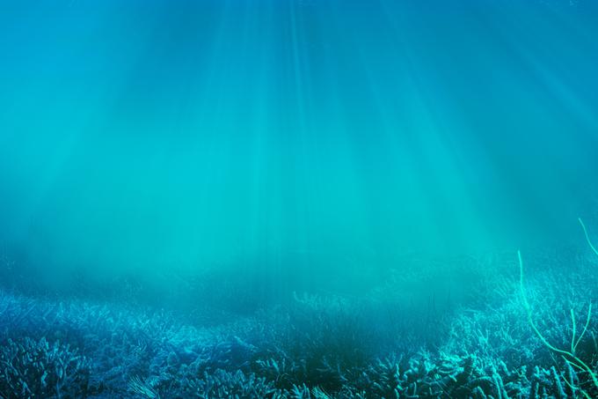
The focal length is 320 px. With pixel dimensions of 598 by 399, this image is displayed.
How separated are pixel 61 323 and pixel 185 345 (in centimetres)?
197

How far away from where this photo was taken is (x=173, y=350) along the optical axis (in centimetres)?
385

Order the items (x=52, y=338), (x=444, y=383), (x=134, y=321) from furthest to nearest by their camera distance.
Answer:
(x=134, y=321)
(x=52, y=338)
(x=444, y=383)

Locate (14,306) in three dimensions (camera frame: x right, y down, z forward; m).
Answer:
(-4.74, 1.79, 5.29)

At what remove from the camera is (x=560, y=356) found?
2723mm

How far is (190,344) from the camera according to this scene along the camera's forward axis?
165 inches

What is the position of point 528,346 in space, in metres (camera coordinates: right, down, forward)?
(2.15, 1.38, 2.98)

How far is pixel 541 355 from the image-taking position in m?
2.83

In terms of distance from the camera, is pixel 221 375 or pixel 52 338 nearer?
pixel 221 375

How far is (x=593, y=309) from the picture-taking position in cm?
331

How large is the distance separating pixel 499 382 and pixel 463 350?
0.64m

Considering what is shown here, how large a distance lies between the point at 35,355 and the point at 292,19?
12476 mm

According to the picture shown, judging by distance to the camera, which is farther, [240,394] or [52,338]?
[52,338]

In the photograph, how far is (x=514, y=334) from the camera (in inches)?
130

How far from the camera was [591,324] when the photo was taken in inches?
119

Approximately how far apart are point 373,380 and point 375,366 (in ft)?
0.75

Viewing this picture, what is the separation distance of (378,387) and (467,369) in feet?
2.55

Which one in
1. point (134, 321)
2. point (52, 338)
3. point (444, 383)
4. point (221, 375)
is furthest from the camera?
point (134, 321)

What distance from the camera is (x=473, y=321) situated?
12.1 feet

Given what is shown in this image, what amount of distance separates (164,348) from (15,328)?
224cm

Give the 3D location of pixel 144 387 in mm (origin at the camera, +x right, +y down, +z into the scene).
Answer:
(-1499, 1819, 3084)

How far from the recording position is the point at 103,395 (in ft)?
10.3

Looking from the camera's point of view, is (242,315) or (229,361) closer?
(229,361)
